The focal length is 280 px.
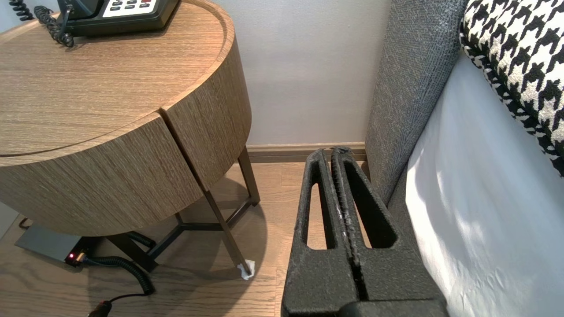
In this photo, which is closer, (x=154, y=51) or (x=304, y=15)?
(x=154, y=51)

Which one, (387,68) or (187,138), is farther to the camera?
(387,68)

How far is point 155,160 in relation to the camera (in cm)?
31.9

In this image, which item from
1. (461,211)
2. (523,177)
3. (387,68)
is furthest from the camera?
(387,68)

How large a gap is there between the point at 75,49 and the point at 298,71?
0.459m

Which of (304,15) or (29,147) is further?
(304,15)

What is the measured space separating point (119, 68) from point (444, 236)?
0.498 metres

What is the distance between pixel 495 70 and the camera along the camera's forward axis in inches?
9.53

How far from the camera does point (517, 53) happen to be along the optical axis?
213 mm

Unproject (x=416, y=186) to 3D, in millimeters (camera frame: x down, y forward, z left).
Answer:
(44, 482, -224)

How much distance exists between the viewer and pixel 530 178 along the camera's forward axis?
257 mm

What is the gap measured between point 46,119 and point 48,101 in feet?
0.111

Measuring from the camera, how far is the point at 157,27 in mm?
400

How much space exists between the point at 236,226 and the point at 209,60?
28.90 inches

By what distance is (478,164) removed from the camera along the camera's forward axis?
0.320 meters

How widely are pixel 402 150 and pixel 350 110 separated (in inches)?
13.32

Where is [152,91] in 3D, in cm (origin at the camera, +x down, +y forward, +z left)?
(-7.8, 32.4, 14.9)

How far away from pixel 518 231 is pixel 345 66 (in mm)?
510

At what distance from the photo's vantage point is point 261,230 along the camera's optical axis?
0.985m

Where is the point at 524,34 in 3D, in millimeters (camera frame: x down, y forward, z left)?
(-91, 206, -174)

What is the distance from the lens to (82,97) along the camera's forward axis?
1.081ft

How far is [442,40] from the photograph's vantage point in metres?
0.308

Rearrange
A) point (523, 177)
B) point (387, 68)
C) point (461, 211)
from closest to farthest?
point (523, 177) → point (461, 211) → point (387, 68)
